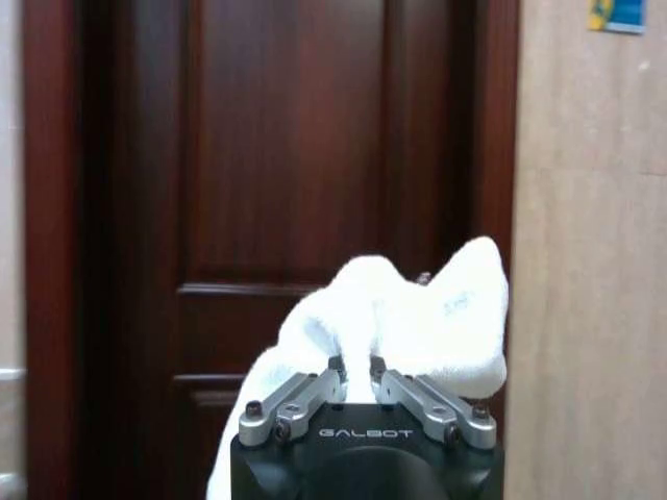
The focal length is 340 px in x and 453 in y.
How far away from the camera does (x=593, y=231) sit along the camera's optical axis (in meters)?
0.68

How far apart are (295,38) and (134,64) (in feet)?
1.03

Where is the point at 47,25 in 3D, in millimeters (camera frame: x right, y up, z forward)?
(-460, 275, 542)

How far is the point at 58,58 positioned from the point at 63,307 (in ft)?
0.99

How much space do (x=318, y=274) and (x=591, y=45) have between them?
0.66m

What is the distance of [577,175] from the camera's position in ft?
2.23

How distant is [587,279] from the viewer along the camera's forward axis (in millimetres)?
685

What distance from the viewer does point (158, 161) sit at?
26.47 inches

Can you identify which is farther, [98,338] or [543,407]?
[543,407]

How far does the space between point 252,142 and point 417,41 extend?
38.8cm

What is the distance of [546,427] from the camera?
682mm

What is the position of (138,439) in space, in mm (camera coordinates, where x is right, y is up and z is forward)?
(-400, -278, 683)

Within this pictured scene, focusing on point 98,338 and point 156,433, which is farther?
point 156,433

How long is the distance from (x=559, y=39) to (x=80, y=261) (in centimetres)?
94.8

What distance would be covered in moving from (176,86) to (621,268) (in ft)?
3.10

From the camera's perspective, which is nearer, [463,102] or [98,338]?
[98,338]

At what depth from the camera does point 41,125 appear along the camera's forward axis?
540 mm

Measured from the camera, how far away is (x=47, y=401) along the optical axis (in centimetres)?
55.2

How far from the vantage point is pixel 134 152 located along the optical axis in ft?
2.18

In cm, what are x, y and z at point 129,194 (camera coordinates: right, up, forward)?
(-40.6, 9.0, 66.5)

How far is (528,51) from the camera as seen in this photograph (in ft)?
2.21
